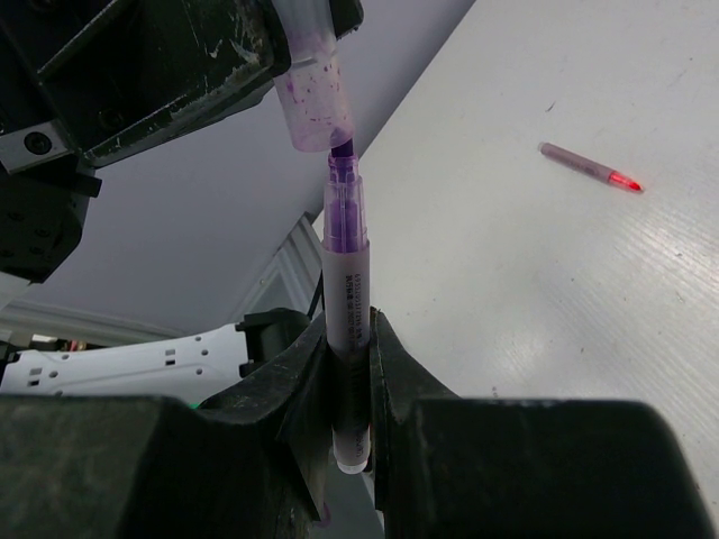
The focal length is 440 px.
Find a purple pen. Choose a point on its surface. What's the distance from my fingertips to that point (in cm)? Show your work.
Where the fingertips would meet: at (352, 321), depth ≈ 14.9 cm
Purple pen: at (345, 257), depth ≈ 9.8 cm
Forward = object depth − fingertip depth = 9.8 − 14.9 = -5.1 cm
Right of the fingertips ≈ 0.0 cm
Down from the fingertips ≈ -2.1 cm
Distance = √(forward² + right² + down²) = √((-5.1)² + 0.0² + (-2.1)²) = 5.5 cm
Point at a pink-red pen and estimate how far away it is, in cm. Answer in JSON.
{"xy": [557, 154], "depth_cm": 40.8}
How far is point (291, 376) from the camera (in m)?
0.090
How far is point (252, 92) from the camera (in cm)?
8.6
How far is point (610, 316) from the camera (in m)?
0.340
